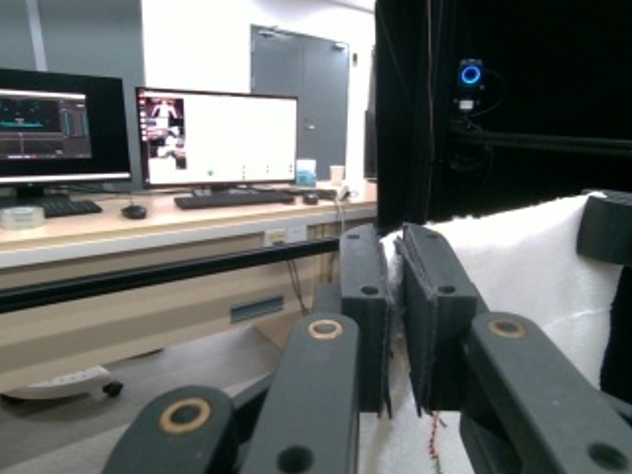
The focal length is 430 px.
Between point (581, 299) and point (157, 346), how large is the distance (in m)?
1.425

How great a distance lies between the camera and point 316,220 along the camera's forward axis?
5.235ft

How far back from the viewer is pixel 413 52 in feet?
4.253

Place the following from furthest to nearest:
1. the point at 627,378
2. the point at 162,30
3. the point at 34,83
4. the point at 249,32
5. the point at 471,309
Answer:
the point at 249,32 → the point at 162,30 → the point at 34,83 → the point at 627,378 → the point at 471,309

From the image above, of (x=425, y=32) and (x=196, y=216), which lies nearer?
(x=425, y=32)

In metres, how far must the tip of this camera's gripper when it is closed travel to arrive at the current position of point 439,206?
1.406

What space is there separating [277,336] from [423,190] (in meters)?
1.016

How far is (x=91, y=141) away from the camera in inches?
59.12

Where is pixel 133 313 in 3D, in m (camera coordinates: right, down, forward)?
(-0.555, 0.233, 1.345)

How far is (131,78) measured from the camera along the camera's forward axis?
5.663ft

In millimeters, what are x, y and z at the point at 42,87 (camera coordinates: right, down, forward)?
(-858, -470, 1401)

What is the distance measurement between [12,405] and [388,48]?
180.1cm

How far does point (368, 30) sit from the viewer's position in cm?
522.6

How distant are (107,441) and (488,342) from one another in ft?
5.591

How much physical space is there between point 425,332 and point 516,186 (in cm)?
141.1

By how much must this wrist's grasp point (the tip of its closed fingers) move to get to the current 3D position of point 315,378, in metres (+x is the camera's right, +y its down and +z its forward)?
(-0.017, 0.009, -0.064)

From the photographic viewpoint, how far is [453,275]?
0.068m

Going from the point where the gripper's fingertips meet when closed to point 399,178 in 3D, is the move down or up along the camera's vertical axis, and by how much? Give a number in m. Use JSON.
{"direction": "up", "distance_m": 0.203}

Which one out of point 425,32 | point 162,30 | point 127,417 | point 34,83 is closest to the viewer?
point 425,32

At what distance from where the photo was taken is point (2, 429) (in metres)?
1.512

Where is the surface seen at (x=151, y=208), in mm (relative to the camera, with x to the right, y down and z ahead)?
(-559, -97, 1499)

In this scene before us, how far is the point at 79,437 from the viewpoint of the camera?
1475 millimetres

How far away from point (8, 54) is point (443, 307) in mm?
1905

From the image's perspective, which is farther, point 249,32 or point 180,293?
point 249,32

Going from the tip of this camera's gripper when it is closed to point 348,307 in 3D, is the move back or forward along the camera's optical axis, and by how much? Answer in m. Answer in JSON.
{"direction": "back", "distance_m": 0.046}

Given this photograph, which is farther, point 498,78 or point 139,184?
point 139,184

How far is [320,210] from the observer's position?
160.3cm
